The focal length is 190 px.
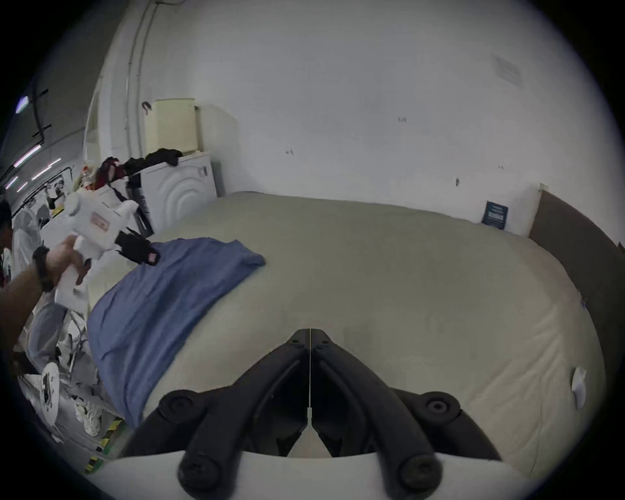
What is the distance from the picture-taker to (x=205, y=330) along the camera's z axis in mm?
299

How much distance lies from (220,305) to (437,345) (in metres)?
0.435

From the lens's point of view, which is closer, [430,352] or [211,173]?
[430,352]

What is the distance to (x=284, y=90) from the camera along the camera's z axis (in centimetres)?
81.5

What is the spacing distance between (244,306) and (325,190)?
2.862 feet

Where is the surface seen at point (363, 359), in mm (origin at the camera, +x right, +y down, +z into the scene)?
(81, 174, 255)

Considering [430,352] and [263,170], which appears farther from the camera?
[263,170]

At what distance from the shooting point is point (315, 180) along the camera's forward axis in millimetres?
1049

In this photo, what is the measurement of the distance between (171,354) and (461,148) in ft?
4.284

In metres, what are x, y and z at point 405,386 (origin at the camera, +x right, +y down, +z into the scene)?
(0.139, 0.204, 0.206)

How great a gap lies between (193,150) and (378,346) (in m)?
1.621

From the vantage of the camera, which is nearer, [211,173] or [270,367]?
[270,367]

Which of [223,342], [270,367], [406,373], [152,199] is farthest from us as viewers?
[152,199]

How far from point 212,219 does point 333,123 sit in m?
0.797

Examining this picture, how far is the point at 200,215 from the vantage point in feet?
2.766

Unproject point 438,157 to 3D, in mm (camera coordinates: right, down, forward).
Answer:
(644, -472, 723)

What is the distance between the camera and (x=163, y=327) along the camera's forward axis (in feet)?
0.943

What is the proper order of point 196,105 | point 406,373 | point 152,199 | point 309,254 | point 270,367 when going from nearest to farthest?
point 270,367
point 406,373
point 309,254
point 152,199
point 196,105

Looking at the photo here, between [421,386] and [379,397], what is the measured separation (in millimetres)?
260

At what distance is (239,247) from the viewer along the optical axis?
0.545m

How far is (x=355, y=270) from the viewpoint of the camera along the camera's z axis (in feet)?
1.480

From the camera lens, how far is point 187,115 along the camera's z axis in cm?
92.9

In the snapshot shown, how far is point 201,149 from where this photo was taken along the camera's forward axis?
1.211 metres
